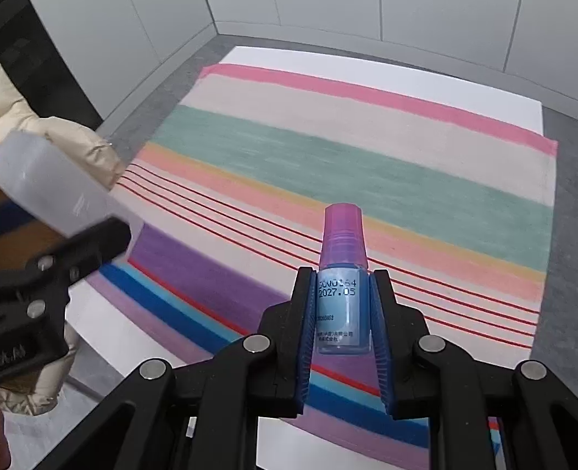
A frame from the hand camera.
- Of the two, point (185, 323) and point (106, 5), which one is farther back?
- Point (106, 5)
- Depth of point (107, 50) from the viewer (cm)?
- 107.9 cm
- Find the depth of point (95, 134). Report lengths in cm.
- 45.4 cm
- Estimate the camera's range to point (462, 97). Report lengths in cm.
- 39.7 cm
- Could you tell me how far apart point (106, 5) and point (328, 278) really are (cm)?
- 142.6 cm
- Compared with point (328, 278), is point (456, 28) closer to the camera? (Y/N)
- N
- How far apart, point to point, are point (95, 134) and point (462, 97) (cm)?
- 55.4 cm
